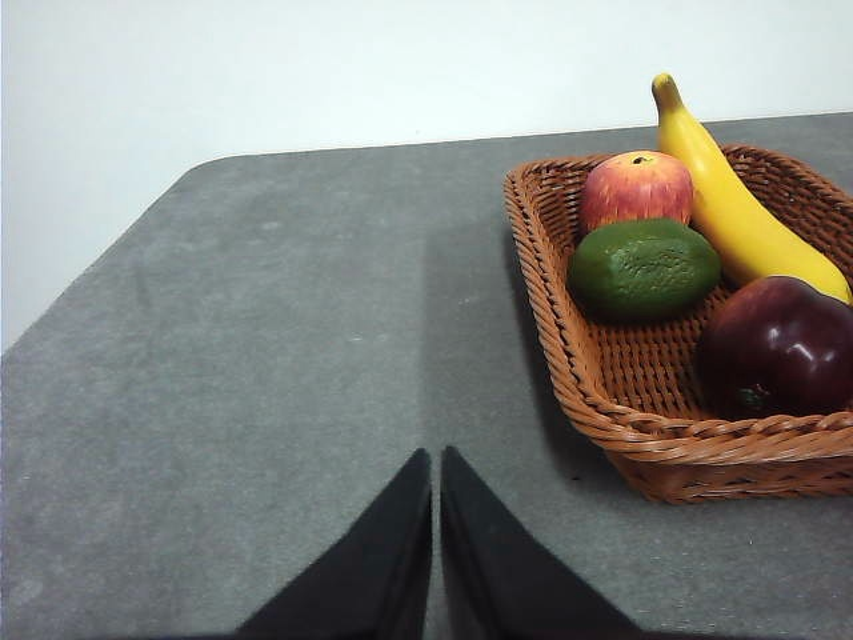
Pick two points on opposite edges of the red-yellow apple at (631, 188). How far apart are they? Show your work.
True size ≈ 6.6 cm
Edges: (581, 193), (692, 184)
Size in pixels = sqrt((692 - 581)^2 + (193 - 184)^2) = 111 px
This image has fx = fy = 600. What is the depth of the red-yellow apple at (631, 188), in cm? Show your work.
Depth = focal length * true size / size in pixels = 600 * 6.6 / 111 = 35.7 cm
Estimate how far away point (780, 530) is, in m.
0.241
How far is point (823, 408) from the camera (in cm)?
23.8
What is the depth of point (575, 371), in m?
0.232
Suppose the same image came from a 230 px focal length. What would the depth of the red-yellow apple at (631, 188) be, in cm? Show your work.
Depth = focal length * true size / size in pixels = 230 * 6.6 / 111 = 13.7 cm
